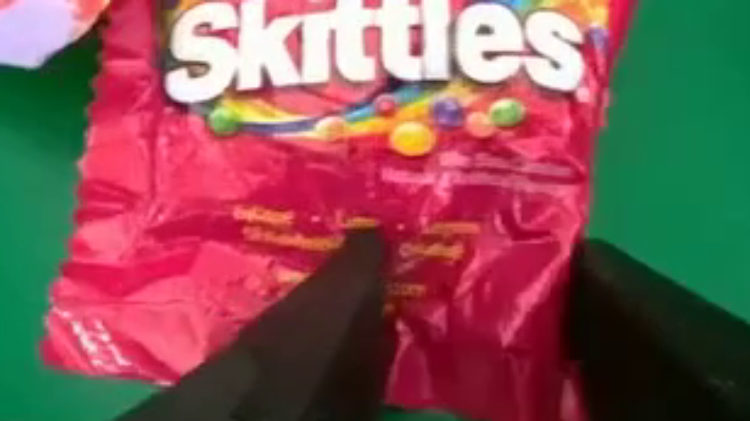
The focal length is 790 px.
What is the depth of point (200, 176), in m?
0.112
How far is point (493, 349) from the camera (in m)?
0.103
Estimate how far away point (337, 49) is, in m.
0.114
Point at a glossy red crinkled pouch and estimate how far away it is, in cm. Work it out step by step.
Location: (356, 71)
Opposite edges: (91, 114), (590, 184)
Apparent size = √((590 - 91)² + (184 - 114)²) = 504 px
Actual size ≈ 7.1 cm
Depth = focal length · actual size / apparent size = 790 · 7.1 / 504 = 11.1 cm
